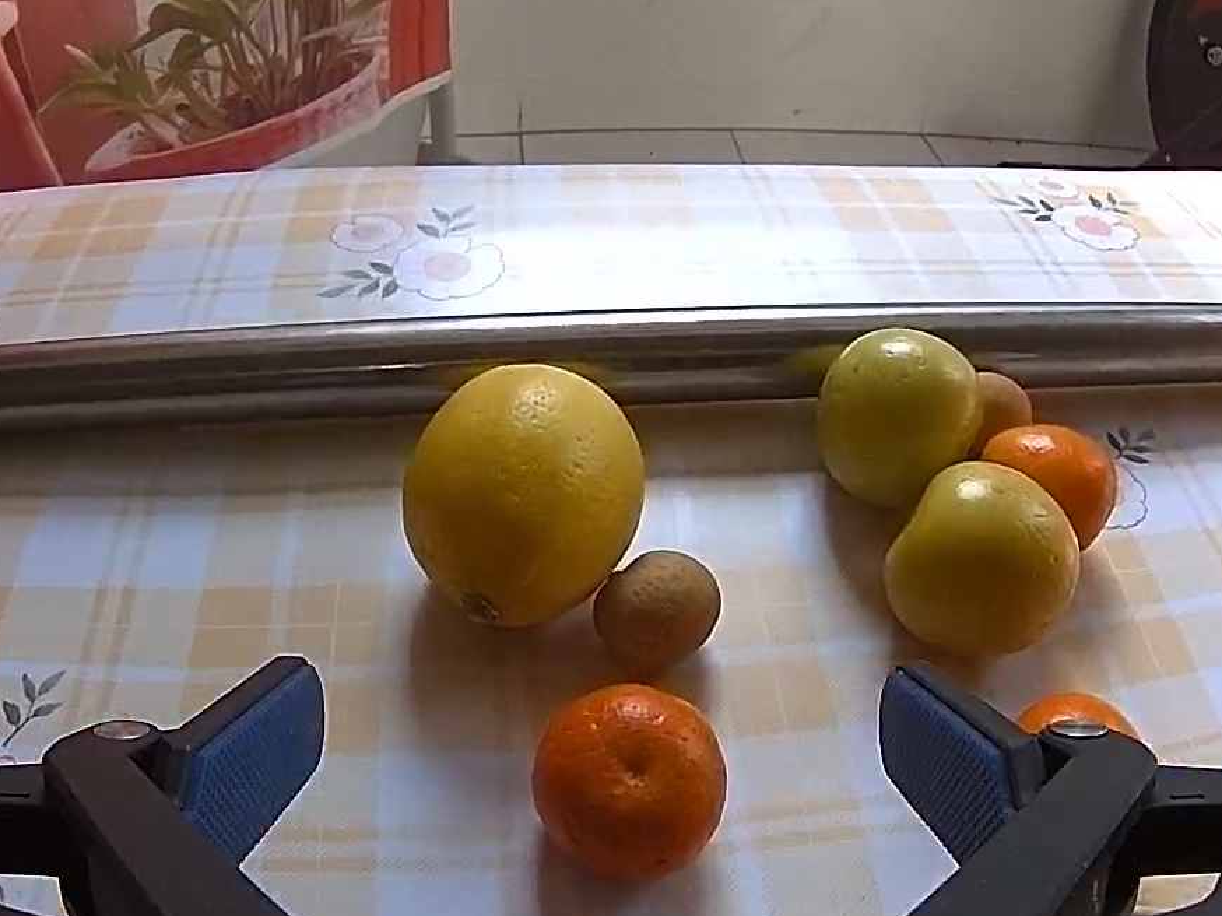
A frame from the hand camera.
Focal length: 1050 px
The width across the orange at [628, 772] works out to 3.8 centimetres.
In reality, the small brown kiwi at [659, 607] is 2.9 centimetres wide.
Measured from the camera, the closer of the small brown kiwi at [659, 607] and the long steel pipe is the small brown kiwi.
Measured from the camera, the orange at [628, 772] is 19.1 centimetres away.
